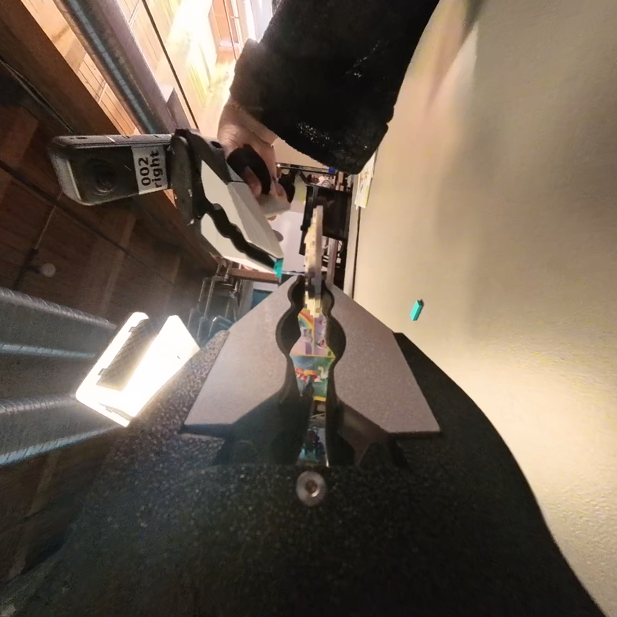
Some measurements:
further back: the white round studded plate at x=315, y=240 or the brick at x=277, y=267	The brick.
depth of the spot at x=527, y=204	11 cm.
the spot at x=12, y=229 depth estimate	222 cm.
